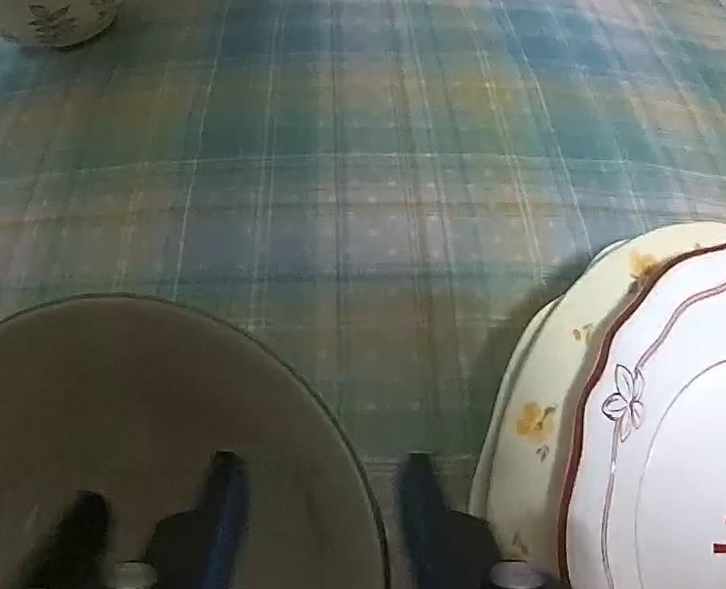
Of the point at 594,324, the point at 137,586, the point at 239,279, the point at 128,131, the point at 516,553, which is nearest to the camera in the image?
the point at 137,586

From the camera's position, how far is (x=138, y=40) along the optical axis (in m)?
0.281

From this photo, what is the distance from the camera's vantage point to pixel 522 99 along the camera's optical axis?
0.257 m

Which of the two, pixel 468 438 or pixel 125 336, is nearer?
pixel 125 336

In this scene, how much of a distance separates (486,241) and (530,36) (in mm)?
151

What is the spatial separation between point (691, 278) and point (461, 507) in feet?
0.338

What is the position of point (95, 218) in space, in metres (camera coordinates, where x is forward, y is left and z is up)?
(0.220, 0.114, 0.034)

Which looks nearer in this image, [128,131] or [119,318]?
[119,318]

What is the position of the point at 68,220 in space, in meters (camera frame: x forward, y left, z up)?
(0.219, 0.128, 0.034)

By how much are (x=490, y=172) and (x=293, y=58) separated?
118mm

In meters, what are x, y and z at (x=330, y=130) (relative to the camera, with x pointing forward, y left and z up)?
(0.243, 0.014, 0.074)

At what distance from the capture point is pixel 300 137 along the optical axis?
24.1 cm

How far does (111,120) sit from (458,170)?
0.553 ft

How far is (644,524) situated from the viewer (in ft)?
0.456

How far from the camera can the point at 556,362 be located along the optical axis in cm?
14.7

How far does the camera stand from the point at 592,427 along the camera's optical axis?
0.427 feet

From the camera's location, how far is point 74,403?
0.432 feet

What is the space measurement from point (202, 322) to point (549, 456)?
91mm

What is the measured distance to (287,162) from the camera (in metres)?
0.234

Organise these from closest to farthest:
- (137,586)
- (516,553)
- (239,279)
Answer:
(137,586), (516,553), (239,279)

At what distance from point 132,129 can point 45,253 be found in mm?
75

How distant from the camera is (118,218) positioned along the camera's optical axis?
0.721 feet

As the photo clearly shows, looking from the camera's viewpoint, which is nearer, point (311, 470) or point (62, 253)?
point (311, 470)
